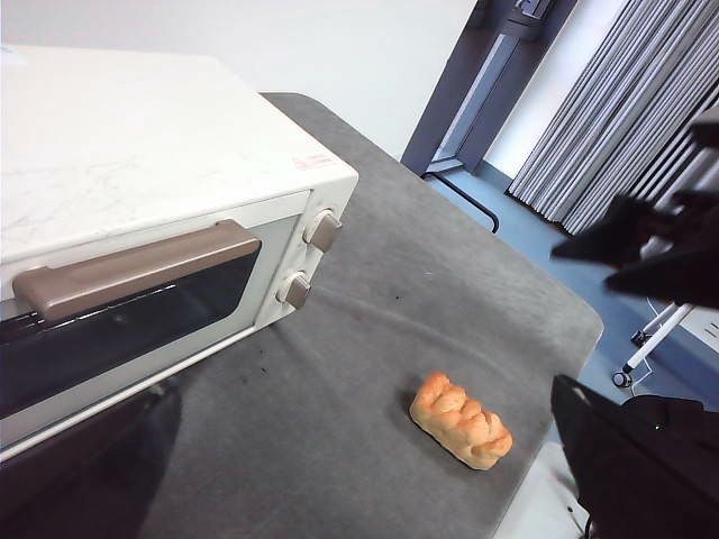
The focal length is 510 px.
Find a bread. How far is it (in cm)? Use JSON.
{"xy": [461, 421], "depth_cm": 51.0}
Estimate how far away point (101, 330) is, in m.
0.331
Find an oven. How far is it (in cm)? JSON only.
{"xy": [146, 191], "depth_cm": 29.9}
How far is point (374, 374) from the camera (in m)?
0.568
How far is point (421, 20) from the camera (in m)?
1.316
